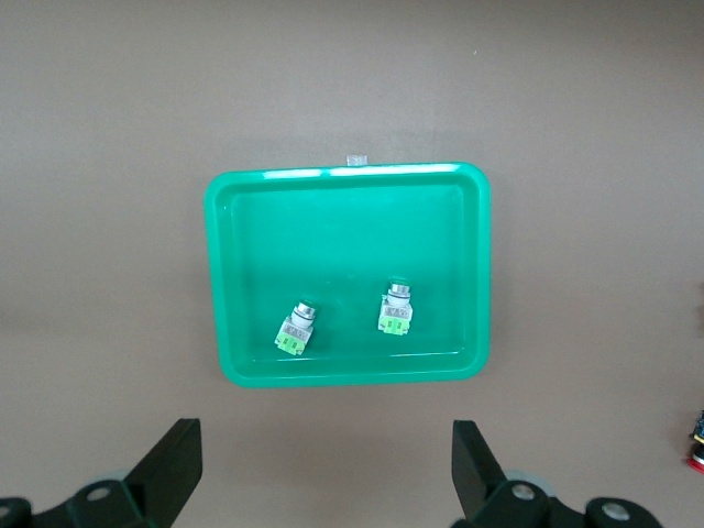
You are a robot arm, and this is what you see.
[request] what's the real distance the surface at x=340, y=509 to the surface at x=362, y=57
a: 47.5 inches
b: 23.3 inches
[reply] b
[request] Straight-line distance, the surface at x=125, y=284 to the surface at x=490, y=403?
a: 9.1 inches
b: 13.4 inches
c: 19.6 inches
d: 28.8 inches
[reply] c
[request] Tell me how far into the scene the surface at x=362, y=57 sits, measured from the camera.
a: 28.1 inches
b: 19.5 inches
[reply] b
[request] How far back from the lens is the surface at x=340, y=509?
a: 23.3 inches
b: 39.4 inches
[reply] a
[request] Judging from the image, how far is the surface at x=562, y=172 from the surface at x=235, y=373?
a: 18.6 inches
b: 87.1 inches
c: 40.2 inches
d: 8.6 inches
[reply] a
